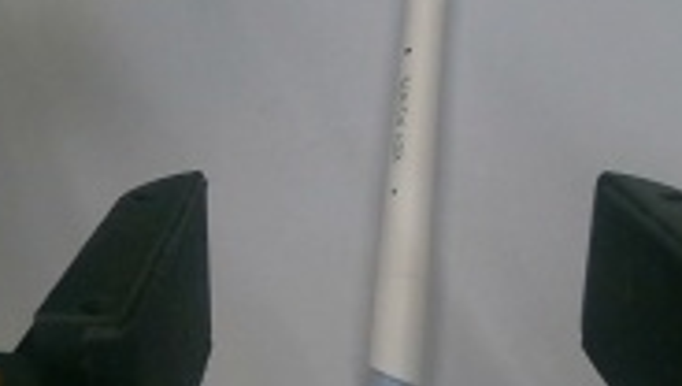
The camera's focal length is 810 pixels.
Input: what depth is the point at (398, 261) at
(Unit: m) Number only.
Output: 0.206
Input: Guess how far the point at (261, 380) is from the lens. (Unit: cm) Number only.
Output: 20.5
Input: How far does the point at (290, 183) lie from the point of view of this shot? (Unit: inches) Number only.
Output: 9.3
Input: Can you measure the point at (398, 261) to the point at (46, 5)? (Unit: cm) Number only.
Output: 17.1
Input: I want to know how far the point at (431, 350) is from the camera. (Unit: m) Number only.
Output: 0.203
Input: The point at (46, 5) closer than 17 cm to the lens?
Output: no
